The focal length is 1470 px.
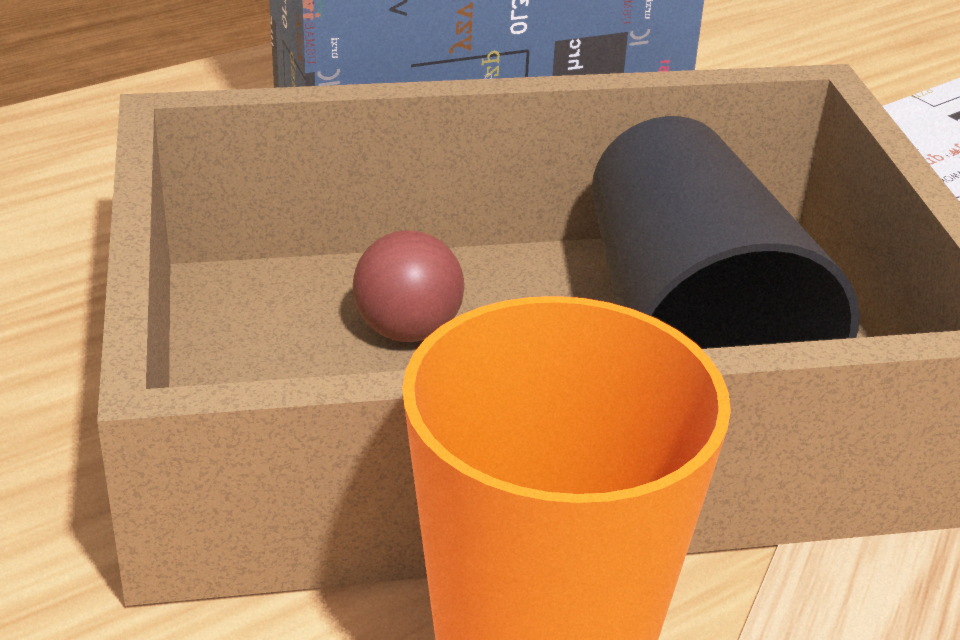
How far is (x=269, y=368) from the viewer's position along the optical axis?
0.555 metres

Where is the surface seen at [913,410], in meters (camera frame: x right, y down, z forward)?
(0.137, 0.029, 0.466)

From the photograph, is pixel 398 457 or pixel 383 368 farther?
pixel 383 368

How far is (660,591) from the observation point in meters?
0.382

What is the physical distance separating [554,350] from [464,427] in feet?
0.109

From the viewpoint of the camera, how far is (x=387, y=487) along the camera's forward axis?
44.9 centimetres

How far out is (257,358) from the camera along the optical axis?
22.03 inches

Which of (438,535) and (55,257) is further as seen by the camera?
(55,257)

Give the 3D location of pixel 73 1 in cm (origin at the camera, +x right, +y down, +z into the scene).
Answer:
(-83.0, -65.1, 300.8)

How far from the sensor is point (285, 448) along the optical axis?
0.433 metres

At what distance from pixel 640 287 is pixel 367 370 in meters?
0.114

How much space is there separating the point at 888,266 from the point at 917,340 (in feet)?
0.352

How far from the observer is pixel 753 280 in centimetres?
57.3

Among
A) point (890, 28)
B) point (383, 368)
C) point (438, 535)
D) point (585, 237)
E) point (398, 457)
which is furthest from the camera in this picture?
point (890, 28)

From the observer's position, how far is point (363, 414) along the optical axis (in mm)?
430

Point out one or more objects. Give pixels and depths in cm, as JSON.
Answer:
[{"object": "cup", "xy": [699, 220], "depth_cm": 50.6}]

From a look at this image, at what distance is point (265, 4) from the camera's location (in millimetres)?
3030

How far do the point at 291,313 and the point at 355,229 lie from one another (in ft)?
0.169
